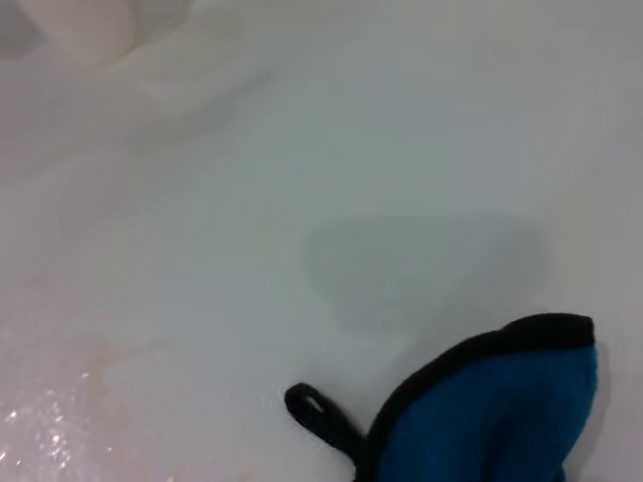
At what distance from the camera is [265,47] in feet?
1.22

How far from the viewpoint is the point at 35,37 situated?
41.2 cm

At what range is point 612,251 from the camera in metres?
0.28

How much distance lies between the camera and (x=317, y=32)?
37.1cm

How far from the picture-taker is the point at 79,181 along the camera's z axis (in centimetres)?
34.5

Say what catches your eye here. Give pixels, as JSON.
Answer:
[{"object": "stains", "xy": [60, 402]}]

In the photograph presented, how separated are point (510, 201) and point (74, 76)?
27.7 cm

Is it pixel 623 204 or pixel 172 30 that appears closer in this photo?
pixel 623 204

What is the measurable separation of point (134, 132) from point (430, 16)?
187 mm

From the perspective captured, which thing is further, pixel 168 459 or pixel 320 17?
pixel 320 17

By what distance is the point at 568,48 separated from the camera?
0.33 meters

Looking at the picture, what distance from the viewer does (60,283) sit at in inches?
12.65

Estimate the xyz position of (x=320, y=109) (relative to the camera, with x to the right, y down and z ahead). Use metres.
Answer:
(-0.004, -0.074, 0.338)

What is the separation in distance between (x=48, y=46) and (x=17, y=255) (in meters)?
0.16

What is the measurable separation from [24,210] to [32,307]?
5.9cm

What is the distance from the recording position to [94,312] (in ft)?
1.02

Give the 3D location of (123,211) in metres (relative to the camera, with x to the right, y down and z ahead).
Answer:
(-0.112, -0.017, 0.334)
